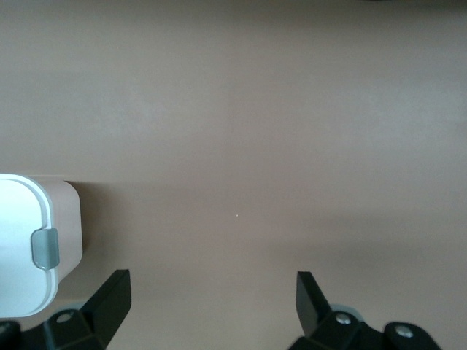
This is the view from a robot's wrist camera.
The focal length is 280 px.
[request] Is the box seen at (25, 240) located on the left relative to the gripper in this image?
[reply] Yep
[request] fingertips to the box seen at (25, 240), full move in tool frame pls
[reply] Left: 32.0 cm, then down: 7.6 cm, then forward: 27.7 cm
